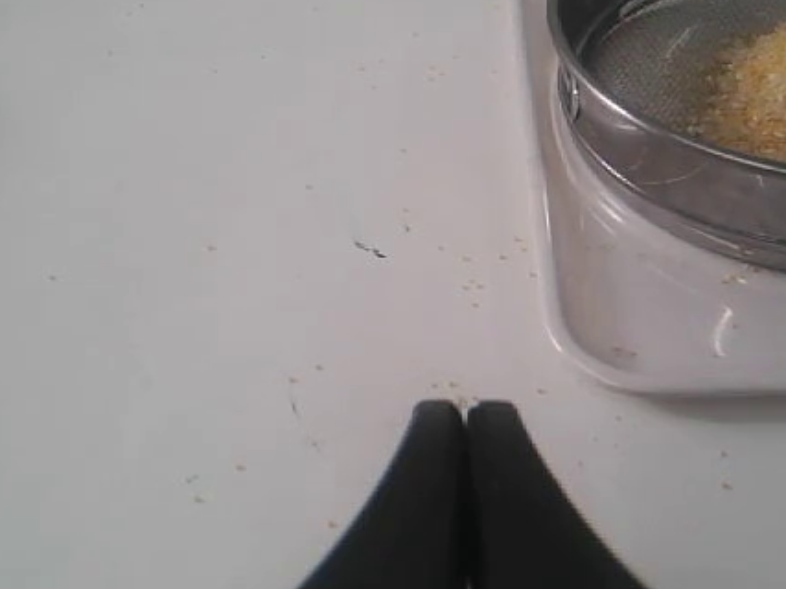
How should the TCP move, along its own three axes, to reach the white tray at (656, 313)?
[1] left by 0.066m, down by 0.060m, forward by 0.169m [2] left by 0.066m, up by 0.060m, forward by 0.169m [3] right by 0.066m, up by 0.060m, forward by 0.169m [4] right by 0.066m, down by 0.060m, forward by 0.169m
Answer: 4
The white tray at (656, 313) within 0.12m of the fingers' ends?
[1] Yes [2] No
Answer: 2
